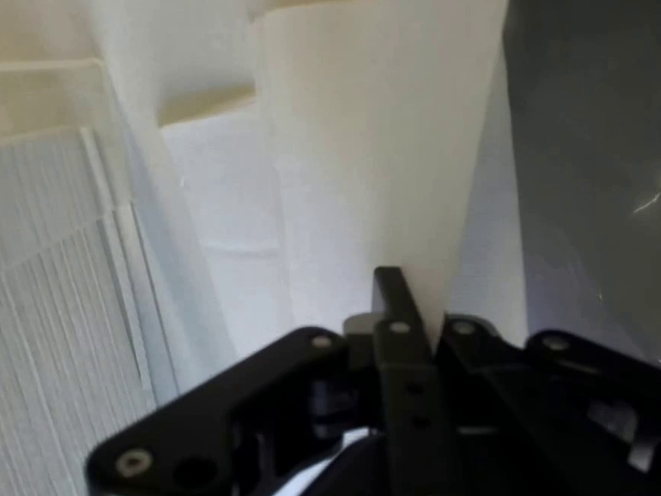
Tell which is farther away: point (x=294, y=480) or the sink at (x=641, y=260). -> The sink at (x=641, y=260) is the more distant one.
Which is nearer to the camera, would you say: the paper towel at (x=369, y=155) or point (x=414, y=450)? -> Point (x=414, y=450) is in front.
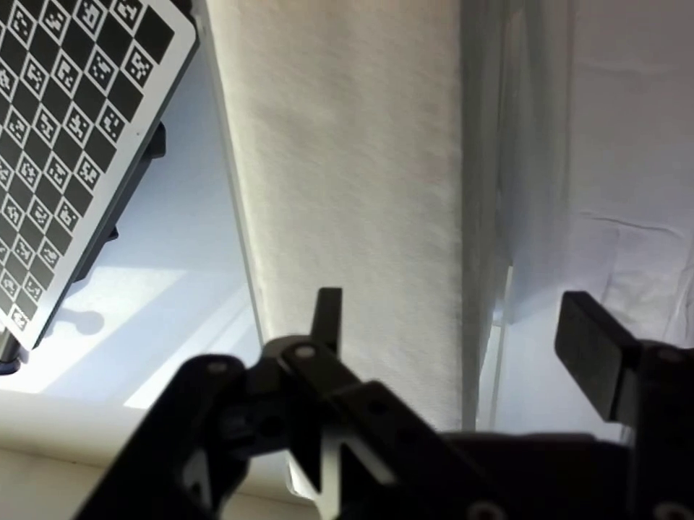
Tell which is farther away: point (x=336, y=87) or the checkered board at (x=31, y=144). -> The checkered board at (x=31, y=144) is the more distant one.
Which is nearer to the camera, would you say: point (x=90, y=85) or point (x=167, y=206)? -> Point (x=90, y=85) is in front.
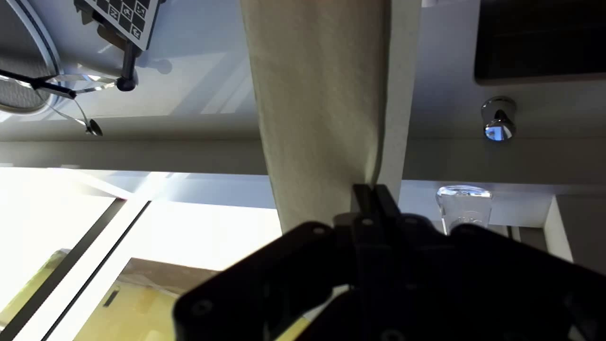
Tell which is farther away: the towel at (x=321, y=118) or point (x=382, y=40). -> The towel at (x=321, y=118) is the more distant one.
Which is nearer to the camera, would you say: point (x=414, y=286) or point (x=309, y=22)? -> Point (x=414, y=286) is in front.
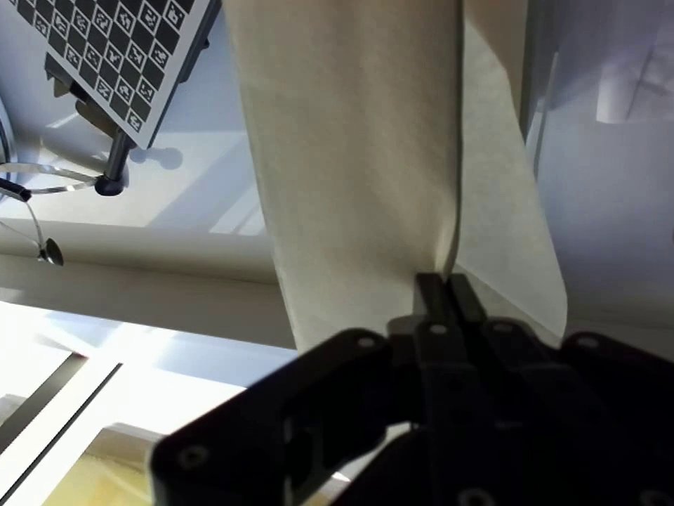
Tell which is farther away: point (x=78, y=289) or the thin white paper towel at (x=349, y=140). -> Point (x=78, y=289) is the more distant one.
Which is nearer to the camera, would you say: point (x=540, y=107) or point (x=319, y=218)? -> Point (x=319, y=218) is in front.
